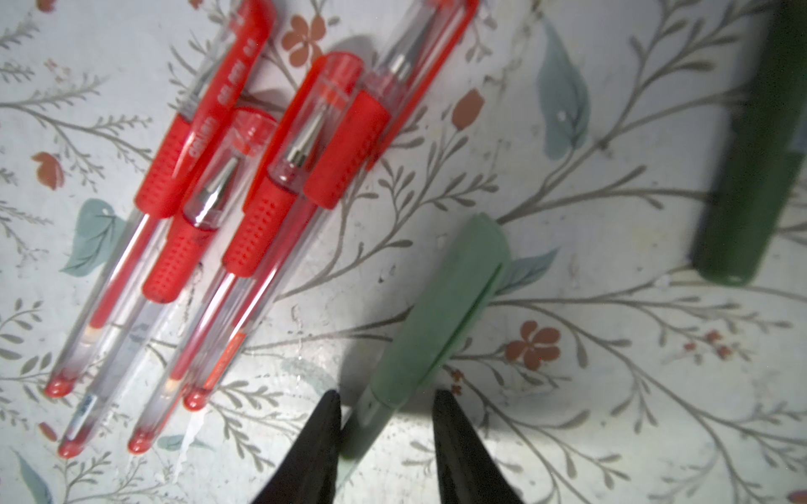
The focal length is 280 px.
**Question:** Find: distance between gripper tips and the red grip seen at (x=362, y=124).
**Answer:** 0.08 meters

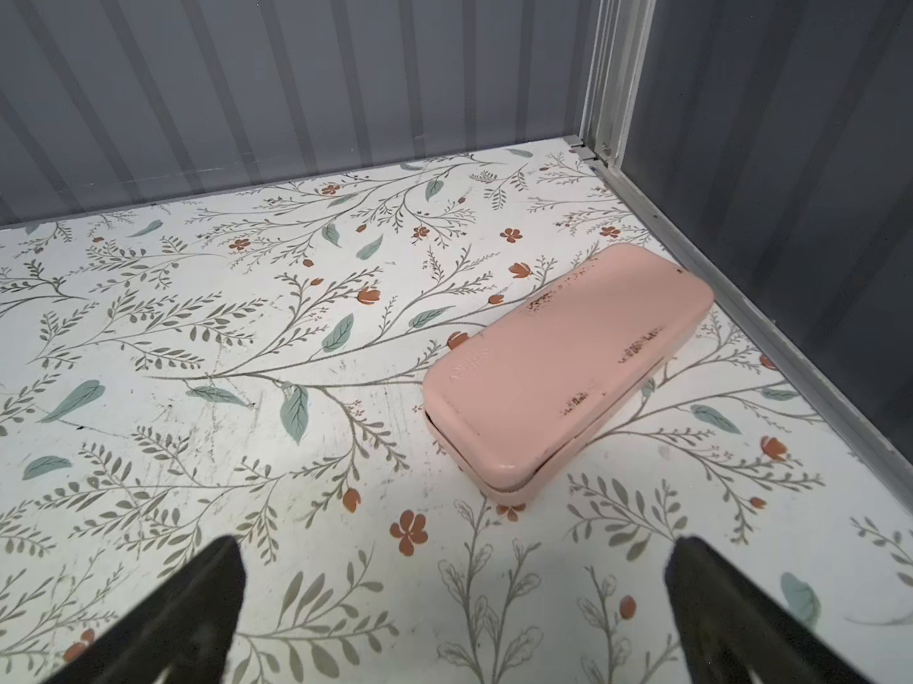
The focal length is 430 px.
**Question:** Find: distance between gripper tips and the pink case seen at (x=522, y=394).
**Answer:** 0.11 meters

